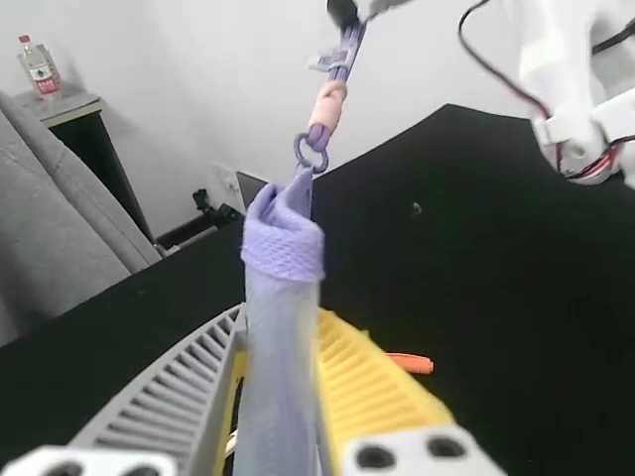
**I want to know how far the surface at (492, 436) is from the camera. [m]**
Around 0.320 m.

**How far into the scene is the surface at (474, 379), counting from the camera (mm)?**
It's 366 mm away.

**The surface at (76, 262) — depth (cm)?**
Estimated at 57.4 cm.

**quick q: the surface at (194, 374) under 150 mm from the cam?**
yes

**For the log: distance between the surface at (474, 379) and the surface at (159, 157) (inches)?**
About 72.3 in apart.

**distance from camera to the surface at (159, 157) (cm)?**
About 196.9 cm from the camera.

